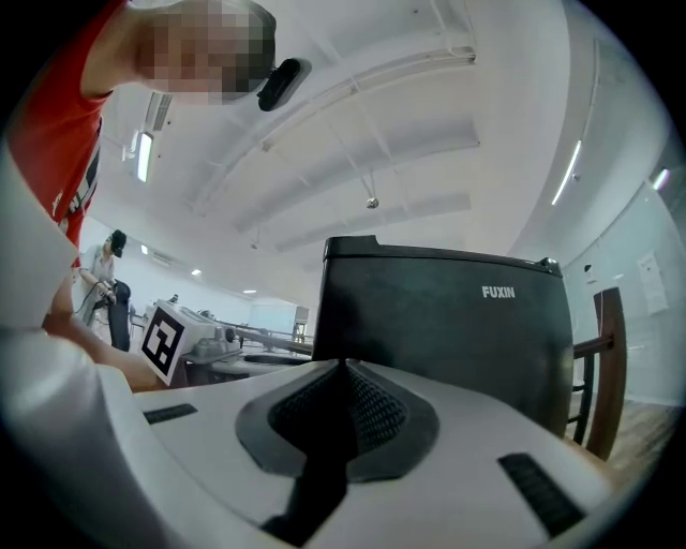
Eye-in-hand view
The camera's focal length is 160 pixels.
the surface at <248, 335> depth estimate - 176.3cm
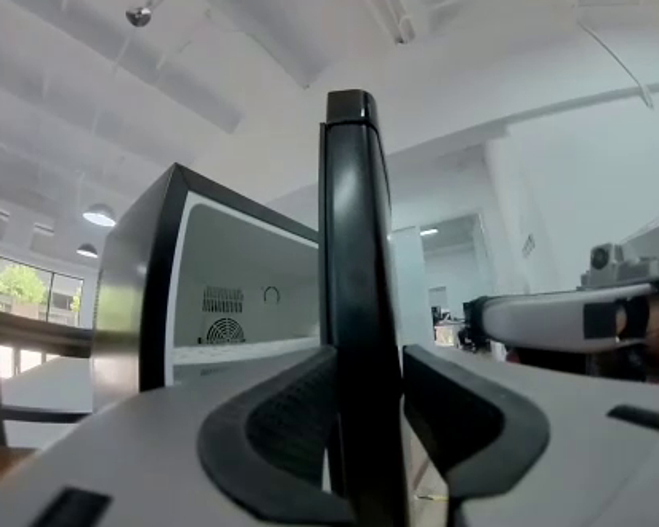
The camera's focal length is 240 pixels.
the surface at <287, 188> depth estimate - 220.6cm
